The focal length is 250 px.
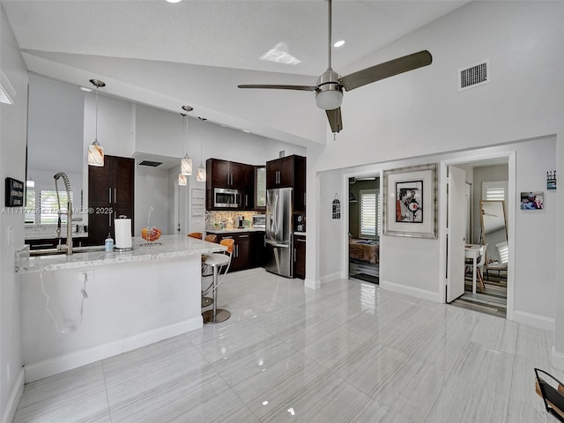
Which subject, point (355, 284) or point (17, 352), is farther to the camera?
point (355, 284)

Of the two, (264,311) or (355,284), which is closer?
(264,311)

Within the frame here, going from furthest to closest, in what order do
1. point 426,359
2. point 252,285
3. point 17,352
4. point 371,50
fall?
point 252,285 → point 371,50 → point 426,359 → point 17,352

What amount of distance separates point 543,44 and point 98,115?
6.60 metres

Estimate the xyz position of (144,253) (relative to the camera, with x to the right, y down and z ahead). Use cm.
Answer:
(-138, 42, 246)

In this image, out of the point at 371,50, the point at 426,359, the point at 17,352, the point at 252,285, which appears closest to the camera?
the point at 17,352

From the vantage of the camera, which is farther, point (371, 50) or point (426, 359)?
point (371, 50)

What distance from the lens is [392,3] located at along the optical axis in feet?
7.39

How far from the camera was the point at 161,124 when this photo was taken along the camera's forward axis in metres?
5.18

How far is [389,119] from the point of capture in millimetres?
3381

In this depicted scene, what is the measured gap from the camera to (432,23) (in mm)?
2994

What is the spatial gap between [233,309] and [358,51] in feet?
12.2

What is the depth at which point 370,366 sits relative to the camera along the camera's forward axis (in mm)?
2291

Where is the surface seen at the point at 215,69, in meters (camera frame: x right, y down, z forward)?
(-0.79, -1.68, 2.90)

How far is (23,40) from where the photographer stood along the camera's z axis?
1791mm

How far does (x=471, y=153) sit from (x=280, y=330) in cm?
363

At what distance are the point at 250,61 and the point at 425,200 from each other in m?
3.36

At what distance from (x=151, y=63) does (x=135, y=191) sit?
13.9 feet

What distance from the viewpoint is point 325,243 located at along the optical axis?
4906 mm

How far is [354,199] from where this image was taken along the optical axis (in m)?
8.10

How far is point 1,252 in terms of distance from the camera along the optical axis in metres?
1.50

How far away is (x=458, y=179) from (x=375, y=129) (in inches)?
69.0

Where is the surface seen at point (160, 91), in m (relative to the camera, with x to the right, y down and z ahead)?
(-1.25, -1.24, 2.54)
